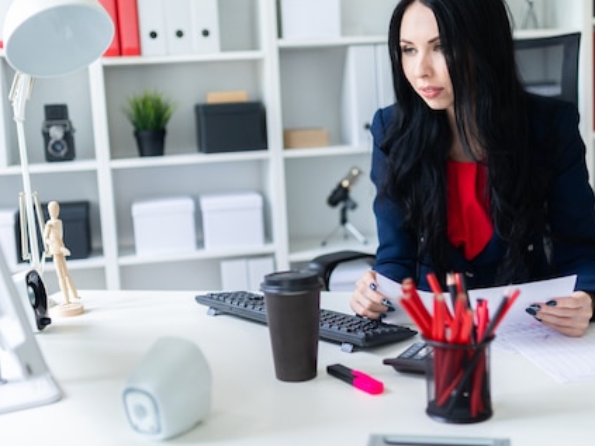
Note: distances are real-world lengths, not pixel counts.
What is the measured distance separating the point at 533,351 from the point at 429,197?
1.71ft

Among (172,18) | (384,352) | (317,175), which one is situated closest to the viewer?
(384,352)

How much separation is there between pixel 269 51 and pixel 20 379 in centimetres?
182

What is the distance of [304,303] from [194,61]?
1.92 meters

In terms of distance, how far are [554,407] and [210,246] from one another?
1939mm

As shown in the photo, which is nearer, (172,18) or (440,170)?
(440,170)

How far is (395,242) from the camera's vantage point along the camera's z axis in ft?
5.37

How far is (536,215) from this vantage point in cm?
152

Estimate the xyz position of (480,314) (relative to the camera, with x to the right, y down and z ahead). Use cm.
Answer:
(22, 11, 88)

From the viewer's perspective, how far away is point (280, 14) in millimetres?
2786

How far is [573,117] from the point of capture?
160 cm

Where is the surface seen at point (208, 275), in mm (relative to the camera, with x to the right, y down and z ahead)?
(-361, 212, 3054)

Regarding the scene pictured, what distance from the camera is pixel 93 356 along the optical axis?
1.18 meters

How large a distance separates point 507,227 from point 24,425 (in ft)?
3.32

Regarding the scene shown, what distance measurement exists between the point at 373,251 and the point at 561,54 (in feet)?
3.21

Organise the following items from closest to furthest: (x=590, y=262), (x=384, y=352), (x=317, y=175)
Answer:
(x=384, y=352)
(x=590, y=262)
(x=317, y=175)

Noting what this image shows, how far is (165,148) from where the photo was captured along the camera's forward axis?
292cm

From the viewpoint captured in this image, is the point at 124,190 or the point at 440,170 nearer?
the point at 440,170

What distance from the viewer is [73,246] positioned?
2.66 m

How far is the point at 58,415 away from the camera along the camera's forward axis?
0.95 meters

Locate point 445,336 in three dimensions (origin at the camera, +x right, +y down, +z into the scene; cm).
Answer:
(17, 13, 86)

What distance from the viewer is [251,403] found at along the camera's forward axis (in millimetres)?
962

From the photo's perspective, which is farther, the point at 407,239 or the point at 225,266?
the point at 225,266
